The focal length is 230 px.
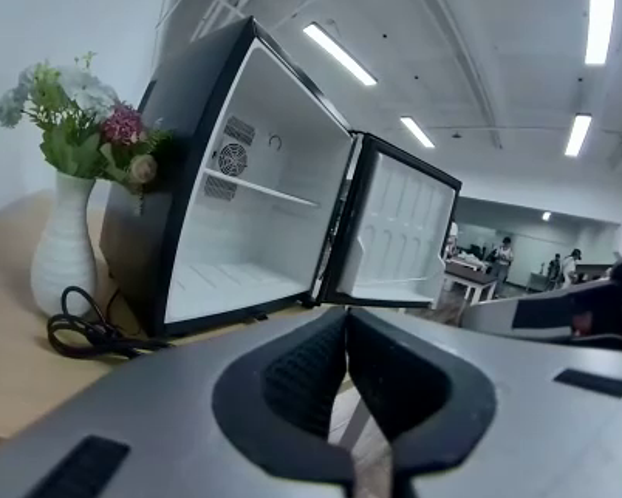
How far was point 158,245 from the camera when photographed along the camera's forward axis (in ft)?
0.95

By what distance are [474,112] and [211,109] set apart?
4832 millimetres

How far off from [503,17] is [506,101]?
5.597 feet

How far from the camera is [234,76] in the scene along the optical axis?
0.829ft

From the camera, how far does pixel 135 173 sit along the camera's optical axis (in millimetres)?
271

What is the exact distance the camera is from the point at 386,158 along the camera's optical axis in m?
0.57

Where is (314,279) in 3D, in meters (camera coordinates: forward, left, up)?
(0.639, -0.010, -0.082)

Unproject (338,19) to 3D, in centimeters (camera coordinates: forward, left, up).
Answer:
(222.3, -26.9, 316.7)

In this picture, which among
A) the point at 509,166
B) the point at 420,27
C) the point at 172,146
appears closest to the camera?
the point at 172,146

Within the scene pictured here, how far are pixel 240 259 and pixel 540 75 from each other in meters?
3.95

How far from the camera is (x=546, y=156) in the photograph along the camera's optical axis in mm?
3142

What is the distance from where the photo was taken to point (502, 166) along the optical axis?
12.270 feet

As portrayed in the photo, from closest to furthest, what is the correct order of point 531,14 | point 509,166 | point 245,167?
point 245,167
point 531,14
point 509,166

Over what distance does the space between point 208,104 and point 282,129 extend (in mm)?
372

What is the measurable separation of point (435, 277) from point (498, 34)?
10.109ft

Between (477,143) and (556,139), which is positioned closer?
(556,139)

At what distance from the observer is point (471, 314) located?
0.437ft

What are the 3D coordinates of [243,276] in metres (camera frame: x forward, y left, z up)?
(0.572, 0.162, -0.068)

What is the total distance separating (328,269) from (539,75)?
149.05 inches

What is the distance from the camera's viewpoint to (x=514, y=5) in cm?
92.1

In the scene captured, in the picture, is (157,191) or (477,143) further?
(477,143)

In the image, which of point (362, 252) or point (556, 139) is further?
point (556, 139)

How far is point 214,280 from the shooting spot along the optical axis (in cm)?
49.4
